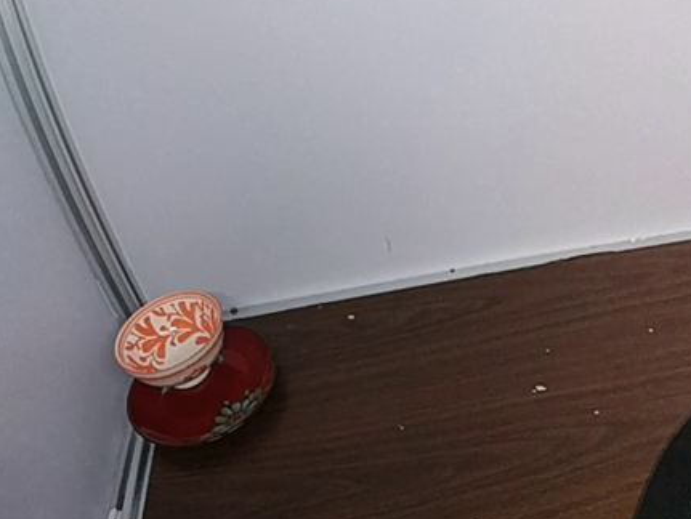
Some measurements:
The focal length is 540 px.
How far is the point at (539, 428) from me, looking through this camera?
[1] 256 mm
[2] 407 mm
2
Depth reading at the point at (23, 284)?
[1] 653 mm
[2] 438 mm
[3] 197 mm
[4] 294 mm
2
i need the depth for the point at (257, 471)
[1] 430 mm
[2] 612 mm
1
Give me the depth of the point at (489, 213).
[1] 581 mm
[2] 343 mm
1
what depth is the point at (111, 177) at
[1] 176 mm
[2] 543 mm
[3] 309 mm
2
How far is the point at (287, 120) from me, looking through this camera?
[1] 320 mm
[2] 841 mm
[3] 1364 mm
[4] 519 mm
4
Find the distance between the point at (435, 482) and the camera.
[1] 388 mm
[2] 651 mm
1
